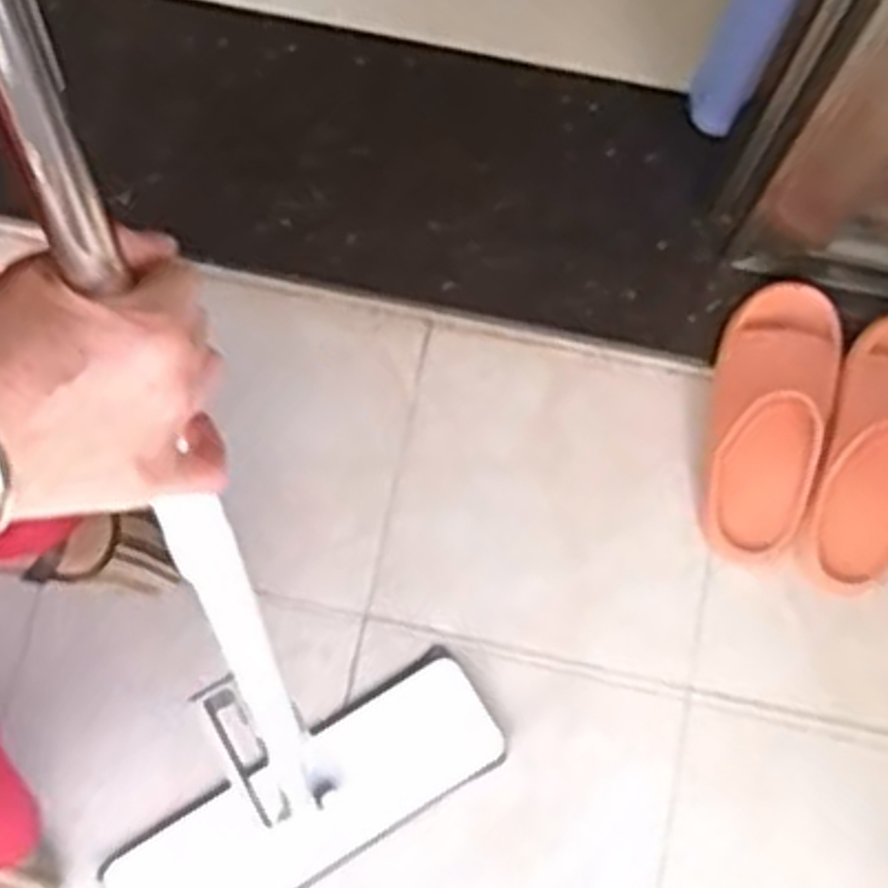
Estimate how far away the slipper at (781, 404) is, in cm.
120.9
